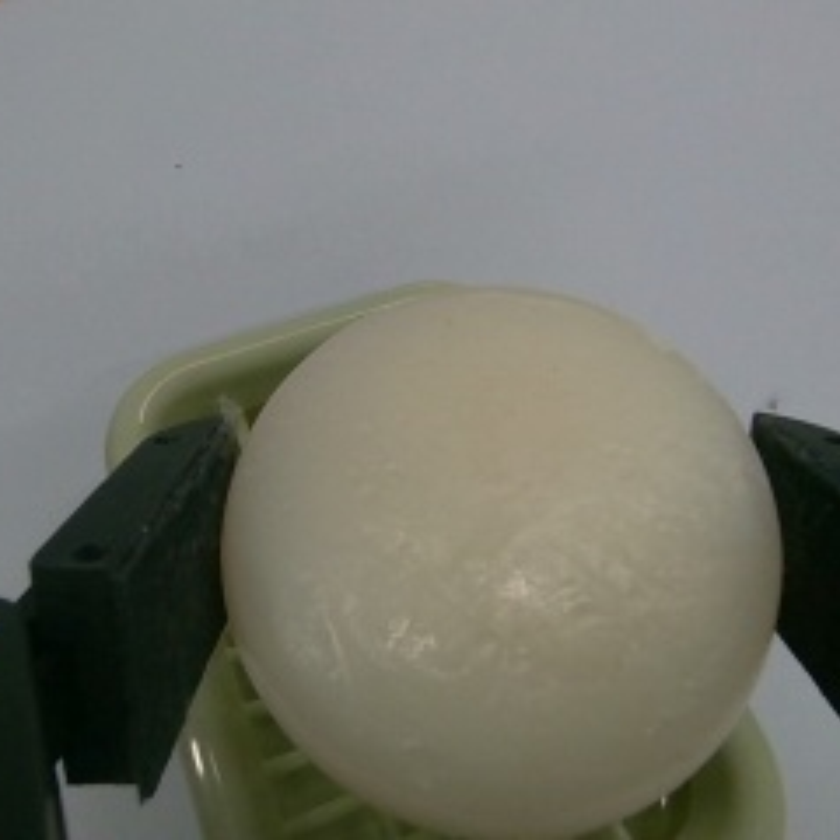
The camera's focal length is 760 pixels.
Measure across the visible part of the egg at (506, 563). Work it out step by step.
True size ~ 5.9 cm
Opposite edges: (225, 563), (778, 563)
Size in pixels = 778 - 225 = 553 px
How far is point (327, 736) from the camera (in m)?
0.071
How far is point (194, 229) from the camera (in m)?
0.200
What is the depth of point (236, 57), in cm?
23.4
